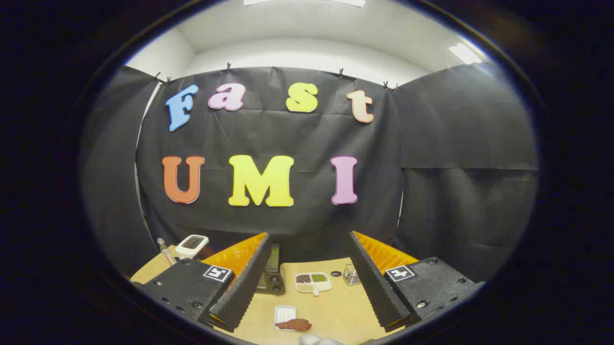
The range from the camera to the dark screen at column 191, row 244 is 503mm.
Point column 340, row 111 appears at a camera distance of 865mm.
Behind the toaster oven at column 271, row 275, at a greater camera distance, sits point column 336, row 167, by 451mm.
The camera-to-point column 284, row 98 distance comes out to 794mm.
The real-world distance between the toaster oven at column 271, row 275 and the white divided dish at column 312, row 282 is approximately 267mm.
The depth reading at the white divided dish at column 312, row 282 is 527mm.
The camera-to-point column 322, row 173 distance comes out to 846mm.
